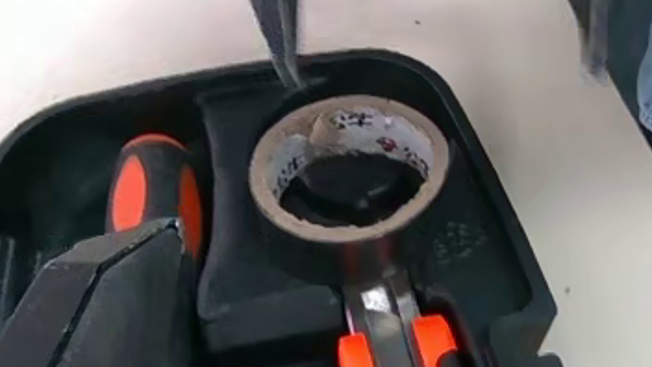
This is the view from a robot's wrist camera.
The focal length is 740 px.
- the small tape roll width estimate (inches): 2.0
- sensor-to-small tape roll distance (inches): 8.2
